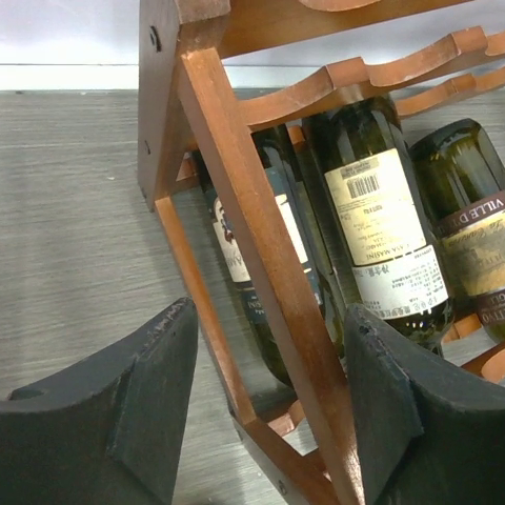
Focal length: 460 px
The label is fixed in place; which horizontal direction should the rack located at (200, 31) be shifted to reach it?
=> right
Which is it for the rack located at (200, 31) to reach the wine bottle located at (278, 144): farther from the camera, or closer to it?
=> farther
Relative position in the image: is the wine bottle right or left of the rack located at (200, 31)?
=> right
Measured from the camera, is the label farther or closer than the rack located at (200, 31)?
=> farther
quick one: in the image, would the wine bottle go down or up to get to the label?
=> down
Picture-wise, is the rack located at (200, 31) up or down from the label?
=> up
